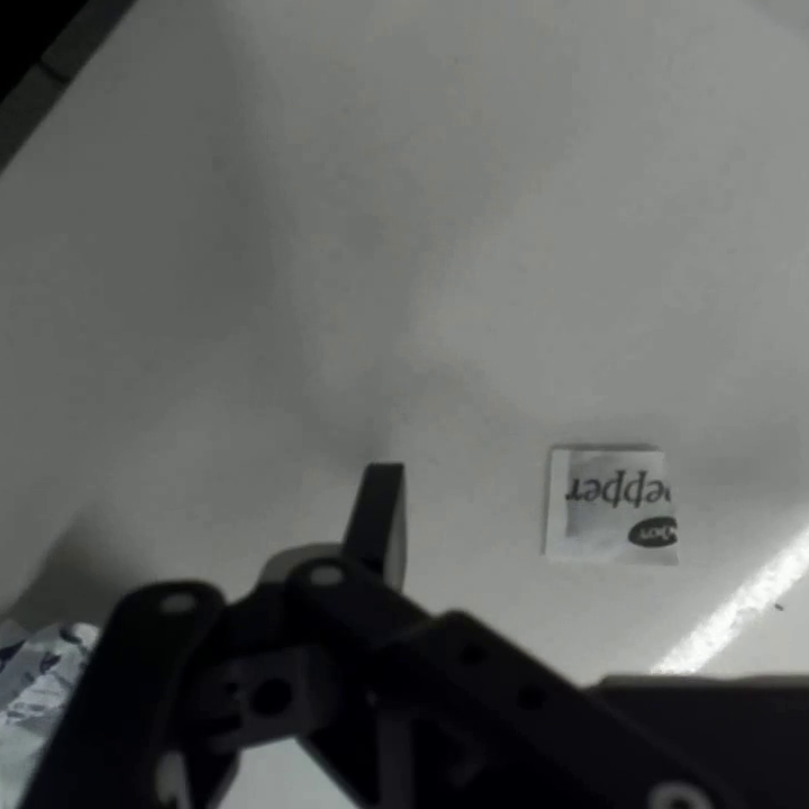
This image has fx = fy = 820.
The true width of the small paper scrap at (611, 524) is 1 inch.
